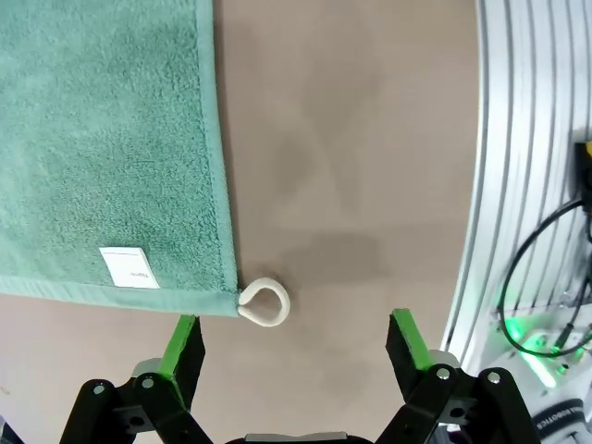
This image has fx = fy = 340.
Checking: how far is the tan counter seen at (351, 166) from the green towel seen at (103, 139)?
They're about 135 millimetres apart.
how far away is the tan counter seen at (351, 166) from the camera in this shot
161 millimetres, roughly.
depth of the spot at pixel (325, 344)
Approximately 205 millimetres.
